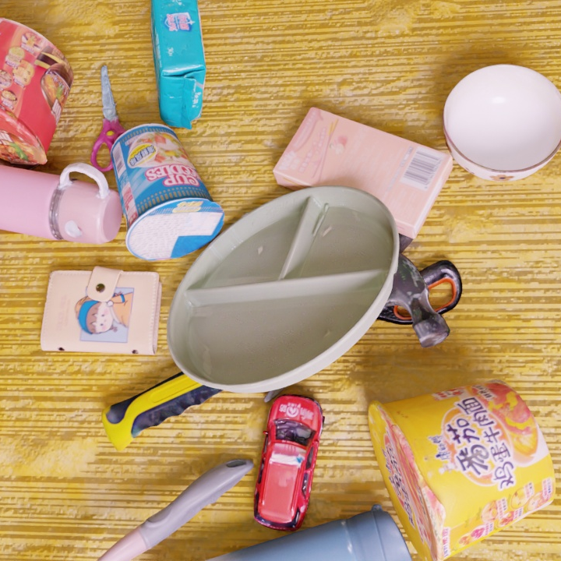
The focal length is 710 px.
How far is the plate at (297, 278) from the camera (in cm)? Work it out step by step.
Opposite edges: (180, 369), (389, 210)
Physical span across the view: about 23.3 cm
Span in pixels = sqrt((389 - 180)^2 + (369 - 210)^2) = 263 px
Depth = focal length * physical span / span in pixels = 710 * 23.3 / 263 = 62.9 cm
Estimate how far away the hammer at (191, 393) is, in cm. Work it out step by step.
Opposite edges: (105, 411), (462, 291)
Physical span across the view: about 34.7 cm
Span in pixels = sqrt((462 - 105)^2 + (411 - 291)^2) = 377 px
Depth = focal length * physical span / span in pixels = 710 * 34.7 / 377 = 65.4 cm
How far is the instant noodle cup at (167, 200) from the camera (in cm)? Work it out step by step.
Opposite edges: (156, 123), (179, 257)
Physical span across the view: about 13.4 cm
Span in pixels = sqrt((179 - 156)^2 + (257 - 123)^2) = 136 px
Depth = focal length * physical span / span in pixels = 710 * 13.4 / 136 = 70.0 cm
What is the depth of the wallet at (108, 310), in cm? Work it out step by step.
Opposite edges: (43, 312), (159, 312)
Physical span across the view: about 11.5 cm
Span in pixels = 159 - 43 = 116 px
Depth = focal length * physical span / span in pixels = 710 * 11.5 / 116 = 70.4 cm
